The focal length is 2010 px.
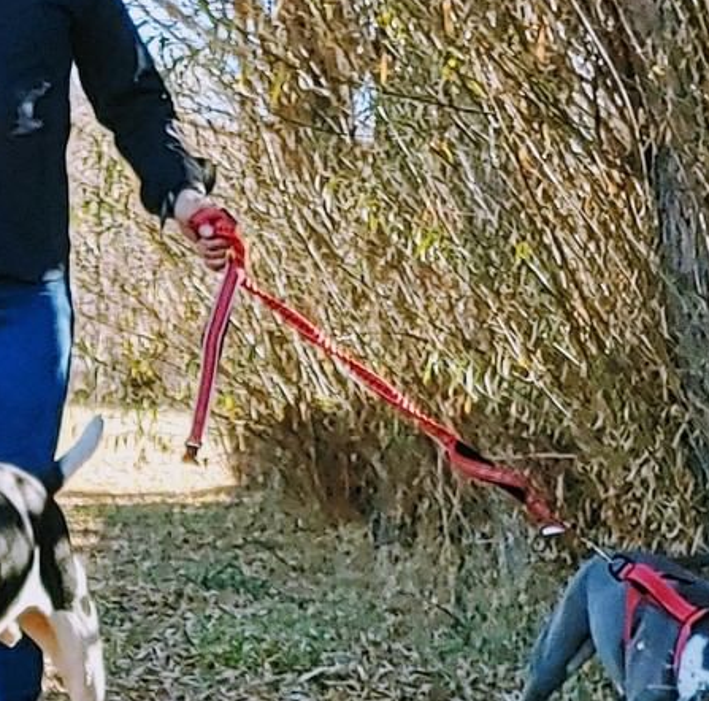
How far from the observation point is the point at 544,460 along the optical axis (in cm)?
714

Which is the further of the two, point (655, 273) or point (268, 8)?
point (268, 8)

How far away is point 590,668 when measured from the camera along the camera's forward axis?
6428mm

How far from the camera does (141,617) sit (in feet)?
24.1

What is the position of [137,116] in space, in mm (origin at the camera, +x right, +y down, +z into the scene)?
(-529, -570, 4862)

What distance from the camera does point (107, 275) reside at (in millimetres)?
10166

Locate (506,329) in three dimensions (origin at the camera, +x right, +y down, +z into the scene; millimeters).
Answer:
(510, -72, 6754)

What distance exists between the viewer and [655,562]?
5309 mm

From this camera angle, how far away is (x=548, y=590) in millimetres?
7214

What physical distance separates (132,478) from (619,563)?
8.43 meters

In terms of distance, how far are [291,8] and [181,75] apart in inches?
43.0

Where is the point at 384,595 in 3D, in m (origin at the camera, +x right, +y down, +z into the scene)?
(0.12, 0.97, 7.98)

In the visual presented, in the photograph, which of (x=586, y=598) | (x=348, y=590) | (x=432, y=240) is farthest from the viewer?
(x=348, y=590)

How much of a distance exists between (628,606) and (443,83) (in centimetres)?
194

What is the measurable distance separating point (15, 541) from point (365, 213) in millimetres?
3351

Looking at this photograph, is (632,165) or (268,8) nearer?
(632,165)

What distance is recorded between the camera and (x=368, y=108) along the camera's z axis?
7.12m

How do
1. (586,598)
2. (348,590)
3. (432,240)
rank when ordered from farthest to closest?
(348,590)
(432,240)
(586,598)

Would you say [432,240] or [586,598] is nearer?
[586,598]

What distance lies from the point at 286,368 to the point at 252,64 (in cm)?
215

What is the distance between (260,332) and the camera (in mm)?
9544

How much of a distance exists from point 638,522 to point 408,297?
1579mm

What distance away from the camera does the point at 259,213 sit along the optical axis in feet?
28.1
